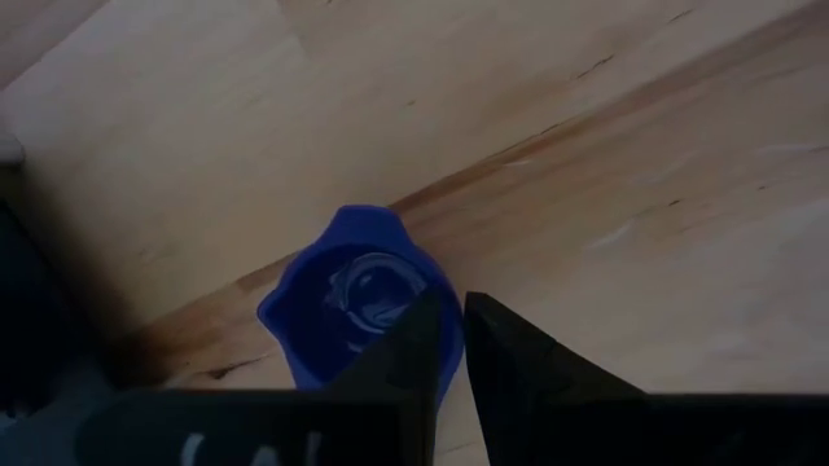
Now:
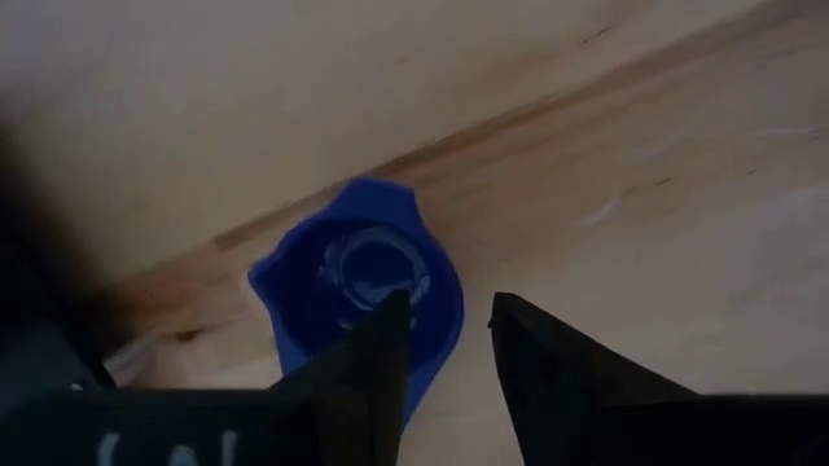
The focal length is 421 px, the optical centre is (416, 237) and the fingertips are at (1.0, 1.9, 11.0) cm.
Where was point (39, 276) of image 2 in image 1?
[81, 322]
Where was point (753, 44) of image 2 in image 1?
[754, 65]
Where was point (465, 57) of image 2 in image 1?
[470, 95]
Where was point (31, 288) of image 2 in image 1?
[74, 334]
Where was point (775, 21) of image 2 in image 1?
[774, 42]
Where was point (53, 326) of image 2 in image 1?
[95, 370]
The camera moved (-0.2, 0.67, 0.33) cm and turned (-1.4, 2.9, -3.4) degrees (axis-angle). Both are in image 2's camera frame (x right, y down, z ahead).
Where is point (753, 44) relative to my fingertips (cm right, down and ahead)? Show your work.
Same point in image 1: (754, 65)
Lens distortion: small
Without the rotation = (754, 65) rotated by (1.4, -2.9, 3.4) degrees = (733, 79)
Disparity in y = 79 - 44 = 35 px
Pixels from centre = 79 - 237 = -158 px
Depth = (focal length × move down - pixels from centre × move ahead) / disparity = (421 × 0.67 - (-158) × 0.33) / 35 = (282.07 - (-52.14)) / 35 = 334.21 / 35 = 9.5 cm
Right of the camera = (x - centre x) × depth / focal length = (753 - 416) × 9.5 / 421 = 7.6 cm
Down from the camera = (y - centre y) × depth / focal length = (44 - 237) × 9.5 / 421 = -4.4 cm
From the fingertips = (right, down, depth) - fingertips = (7.6, -4.4, 9.5) - (1.0, 1.9, 11.0) = (6.6, -6.3, -1.5) cm
Would the fingertips close on that exact spot? no
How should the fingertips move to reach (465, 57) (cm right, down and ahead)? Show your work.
Same point in image 1: (470, 95)
Lens distortion: small
Without the rotation = (470, 95) rotated by (1.4, -2.9, 3.4) degrees = (457, 87)
Disparity in y = 87 - 57 = 30 px
Pixels from centre = 87 - 237 = -150 px
Depth = (focal length × move down - pixels from centre × move ahead) / disparity = (421 × 0.67 - (-150) × 0.33) / 30 = (282.07 - (-49.5)) / 30 = 331.57 / 30 = 11.1 cm
Right of the camera = (x - centre x) × depth / focal length = (465 - 416) × 11.1 / 421 = 1.3 cm
Down from the camera = (y - centre y) × depth / focal length = (57 - 237) × 11.1 / 421 = -4.7 cm
From the fingertips = (right, down, depth) - fingertips = (1.3, -4.7, 11.1) - (1.0, 1.9, 11.0) = (0.3, -6.6, 0.1) cm
Would the fingertips close on that exact spot? no
